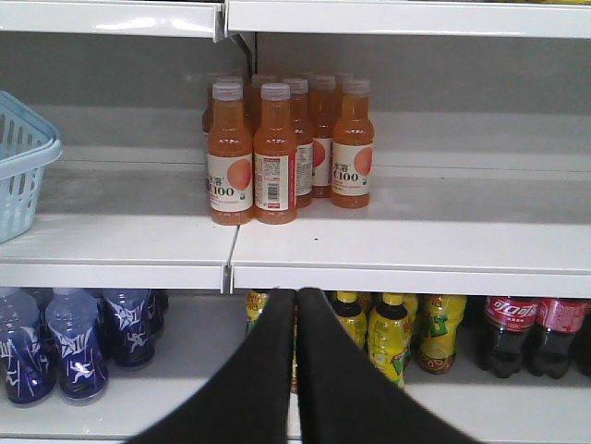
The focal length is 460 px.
true distance the spot at 323,109 to the spot at 412,57 ... 21 centimeters
camera depth of the spot at 476,117 ... 84 centimeters
spatial distance the spot at 548,118 to the spot at 476,117 ... 13 centimeters
viewer distance to the spot at 412,57 ... 80 centimeters
depth reading for the spot at 28,265 ... 56 centimeters
distance from camera to the spot at 323,109 ... 72 centimeters
